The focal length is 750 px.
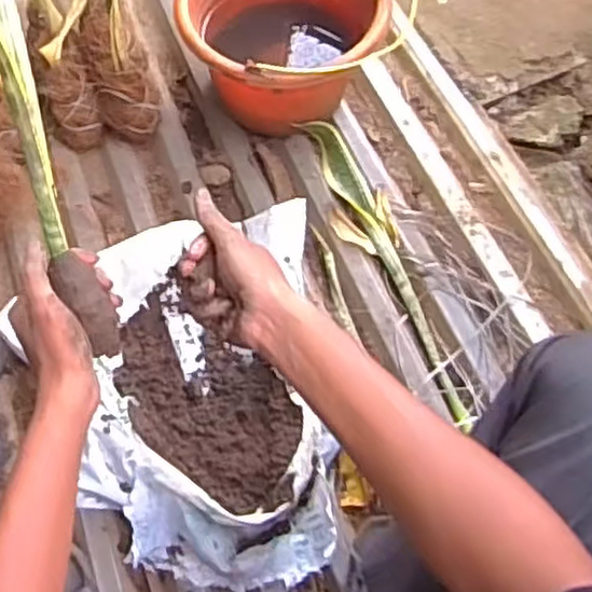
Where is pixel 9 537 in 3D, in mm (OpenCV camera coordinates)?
(-190, 155, 503)

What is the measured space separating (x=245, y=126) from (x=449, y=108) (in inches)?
11.90

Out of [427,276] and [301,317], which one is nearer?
[301,317]

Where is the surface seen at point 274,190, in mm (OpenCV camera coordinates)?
(-32, -153, 1045)

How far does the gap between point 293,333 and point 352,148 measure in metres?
0.560

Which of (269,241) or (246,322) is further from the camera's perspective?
(269,241)

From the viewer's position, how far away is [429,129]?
3.614 feet

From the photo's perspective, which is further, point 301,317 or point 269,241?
point 269,241

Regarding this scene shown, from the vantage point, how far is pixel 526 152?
3.633ft

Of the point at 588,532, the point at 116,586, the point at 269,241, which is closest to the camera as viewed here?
the point at 588,532

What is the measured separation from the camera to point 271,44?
1054 millimetres

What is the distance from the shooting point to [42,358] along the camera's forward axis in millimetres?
564

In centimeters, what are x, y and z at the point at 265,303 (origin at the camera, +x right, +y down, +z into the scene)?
(-2.5, 0.3, 58.1)

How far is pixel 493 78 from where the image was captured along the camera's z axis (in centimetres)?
113.3

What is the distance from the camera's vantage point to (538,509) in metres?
0.494

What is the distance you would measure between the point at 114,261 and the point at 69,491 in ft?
1.479

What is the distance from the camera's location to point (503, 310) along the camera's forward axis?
981 millimetres

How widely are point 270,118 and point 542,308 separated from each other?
1.492 feet

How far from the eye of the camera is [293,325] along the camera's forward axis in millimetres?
572

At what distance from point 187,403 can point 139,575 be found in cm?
18.7

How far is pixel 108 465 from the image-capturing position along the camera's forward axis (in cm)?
85.0

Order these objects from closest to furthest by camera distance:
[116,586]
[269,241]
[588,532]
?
[588,532], [116,586], [269,241]
